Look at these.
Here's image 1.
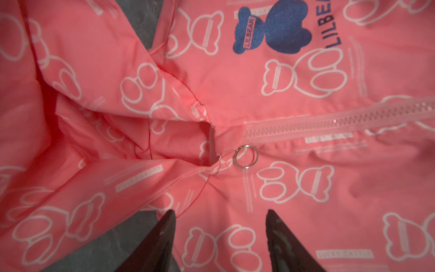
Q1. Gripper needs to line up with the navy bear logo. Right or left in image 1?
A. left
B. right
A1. B.

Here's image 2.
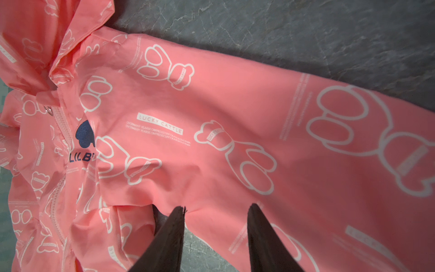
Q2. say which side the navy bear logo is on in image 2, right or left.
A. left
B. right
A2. A.

